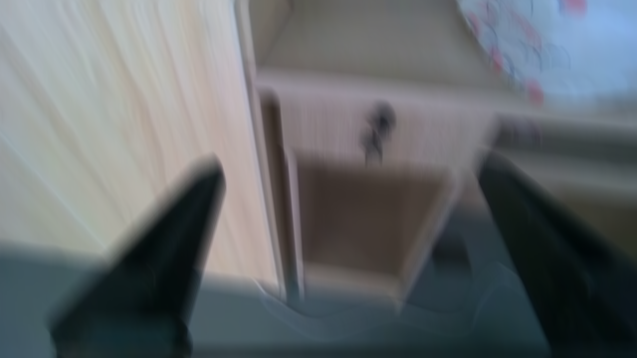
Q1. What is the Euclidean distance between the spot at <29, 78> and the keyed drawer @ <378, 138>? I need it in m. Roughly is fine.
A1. 0.51 m

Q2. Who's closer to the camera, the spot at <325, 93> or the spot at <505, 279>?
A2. The spot at <325, 93>

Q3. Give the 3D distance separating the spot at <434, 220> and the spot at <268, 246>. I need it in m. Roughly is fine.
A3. 0.35 m

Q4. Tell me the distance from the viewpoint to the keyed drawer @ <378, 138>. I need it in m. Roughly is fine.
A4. 0.47 m

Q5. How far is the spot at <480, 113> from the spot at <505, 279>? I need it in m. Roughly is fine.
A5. 0.78 m

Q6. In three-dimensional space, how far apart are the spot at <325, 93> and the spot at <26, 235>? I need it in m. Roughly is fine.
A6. 0.94 m

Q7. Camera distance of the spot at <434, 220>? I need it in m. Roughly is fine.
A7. 0.62 m

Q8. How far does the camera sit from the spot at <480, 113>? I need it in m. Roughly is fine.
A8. 0.40 m

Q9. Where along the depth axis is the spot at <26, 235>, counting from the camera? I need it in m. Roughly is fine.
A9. 0.86 m

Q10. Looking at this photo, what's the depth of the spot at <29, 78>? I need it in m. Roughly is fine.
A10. 0.46 m

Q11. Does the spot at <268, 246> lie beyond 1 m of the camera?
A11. No

